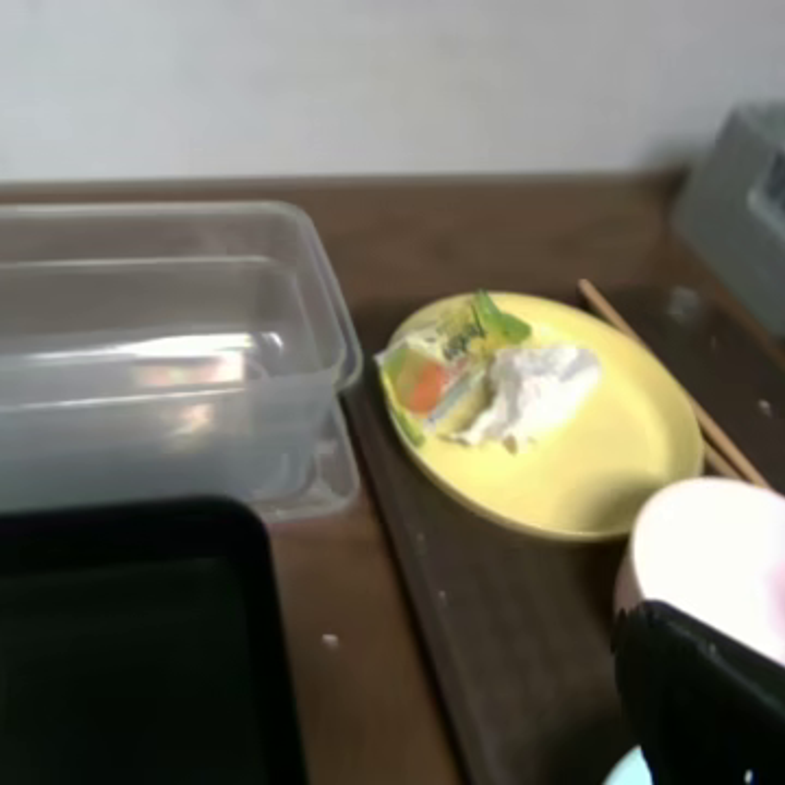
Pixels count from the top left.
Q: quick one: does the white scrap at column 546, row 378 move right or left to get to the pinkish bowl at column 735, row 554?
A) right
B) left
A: A
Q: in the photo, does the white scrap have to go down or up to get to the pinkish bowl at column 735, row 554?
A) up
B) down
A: B
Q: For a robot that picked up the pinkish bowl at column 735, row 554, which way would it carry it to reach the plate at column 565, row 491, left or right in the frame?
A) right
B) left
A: B
